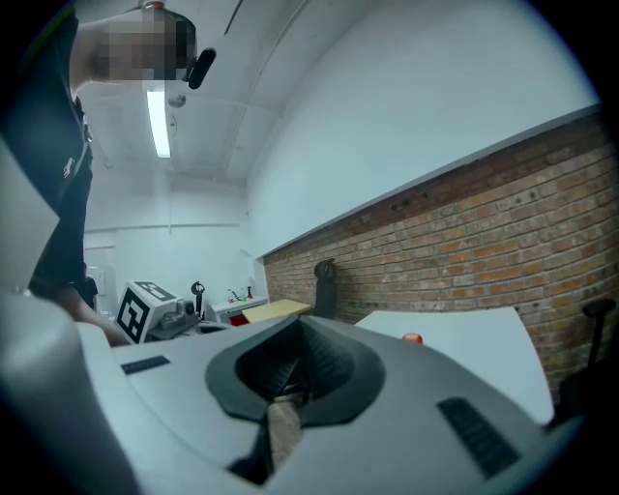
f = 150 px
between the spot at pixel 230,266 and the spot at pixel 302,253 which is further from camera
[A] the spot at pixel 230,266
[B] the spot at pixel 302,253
[A]

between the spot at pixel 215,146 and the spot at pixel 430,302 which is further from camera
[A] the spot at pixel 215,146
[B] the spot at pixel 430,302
[A]

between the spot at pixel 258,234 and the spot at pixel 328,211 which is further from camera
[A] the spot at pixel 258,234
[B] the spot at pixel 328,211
[A]

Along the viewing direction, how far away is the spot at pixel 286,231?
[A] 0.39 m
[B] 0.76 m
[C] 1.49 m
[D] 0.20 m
[C]

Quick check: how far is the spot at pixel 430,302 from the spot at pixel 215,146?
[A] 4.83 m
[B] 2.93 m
[B]

